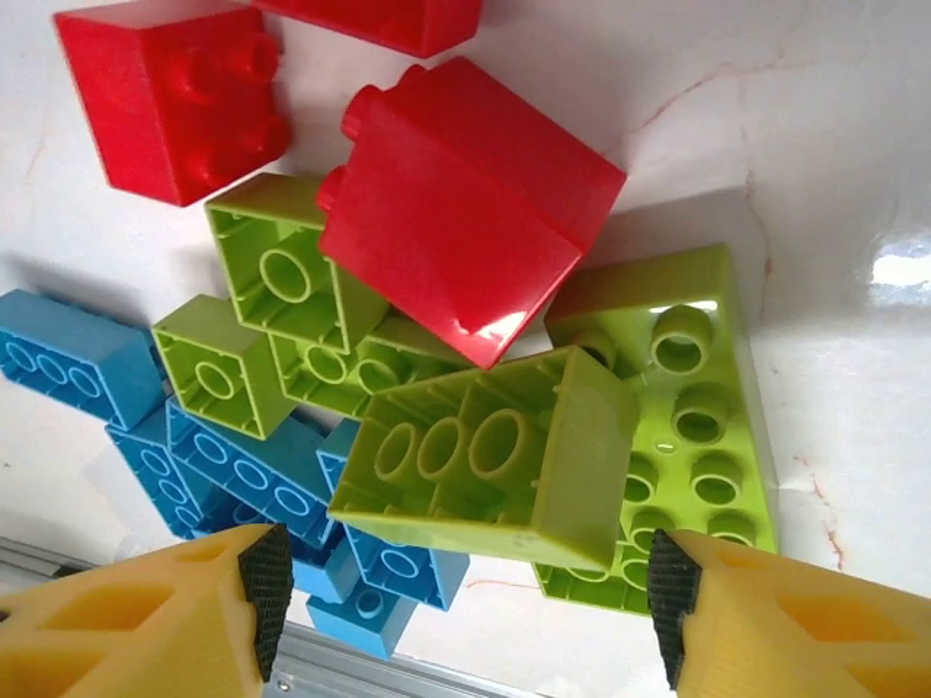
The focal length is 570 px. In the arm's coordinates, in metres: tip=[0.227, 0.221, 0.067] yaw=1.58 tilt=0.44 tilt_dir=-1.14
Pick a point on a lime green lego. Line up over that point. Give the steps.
Lime green lego: at (218, 359)
Where the gripper would land: (478, 538)
Gap right in the picture: about -0.090 m
Gap up in the picture: about -0.013 m, after correcting for the viewing angle (in raw pixels, the point is above the landing spot)
Picture right, in the arm's axes = (cos(yaw), sin(yaw)) = (cos(1.58), sin(1.58)) = (-0.009, 1.000)
Picture up, in the arm's axes = (-sin(yaw), cos(yaw)) = (-1.000, -0.009)
Move = gap right * picture right + gap up * picture up = -0.090 * (-0.009, 1.000) + (-0.013) * (-1.000, -0.009) = (0.014, -0.090) m
Goal = tip + move = (0.227, 0.221) + (0.014, -0.090) = (0.241, 0.131) m
Distance to move = sqrt(0.014^2 + (-0.090)^2) = 0.091 m
Lined up before the move (within 0.02 m)? 0.091 >= 0.02, so no
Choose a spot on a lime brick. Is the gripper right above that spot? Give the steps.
Lime brick: at (288, 291)
Where the gripper would land: (478, 538)
Gap right in the picture: about -0.059 m
Gap up in the picture: about 0.017 m
Picture right, in the arm's axes = (cos(yaw), sin(yaw)) = (cos(1.58), sin(1.58)) = (-0.009, 1.000)
Picture up, in the arm's axes = (-sin(yaw), cos(yaw)) = (-1.000, -0.009)
Move = gap right * picture right + gap up * picture up = -0.059 * (-0.009, 1.000) + 0.017 * (-1.000, -0.009) = (-0.016, -0.059) m
Goal = tip + move = (0.227, 0.221) + (-0.016, -0.059) = (0.211, 0.162) m
Distance to move = sqrt((-0.016)^2 + (-0.059)^2) = 0.061 m
Lined up (within 0.02 m)? 0.061 >= 0.02, so no
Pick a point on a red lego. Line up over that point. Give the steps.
Red lego: at (172, 73)
Where the gripper would land: (478, 538)
Gap right in the picture: about -0.068 m
Gap up in the picture: about 0.063 m
Picture right, in the arm's axes = (cos(yaw), sin(yaw)) = (cos(1.58), sin(1.58)) = (-0.009, 1.000)
Picture up, in the arm's axes = (-sin(yaw), cos(yaw)) = (-1.000, -0.009)
Move = gap right * picture right + gap up * picture up = -0.068 * (-0.009, 1.000) + 0.063 * (-1.000, -0.009) = (-0.062, -0.069) m
Goal = tip + move = (0.227, 0.221) + (-0.062, -0.069) = (0.165, 0.152) m
Distance to move = sqrt((-0.062)^2 + (-0.069)^2) = 0.093 m
Lined up before the move (within 0.02 m)? 0.093 >= 0.02, so no
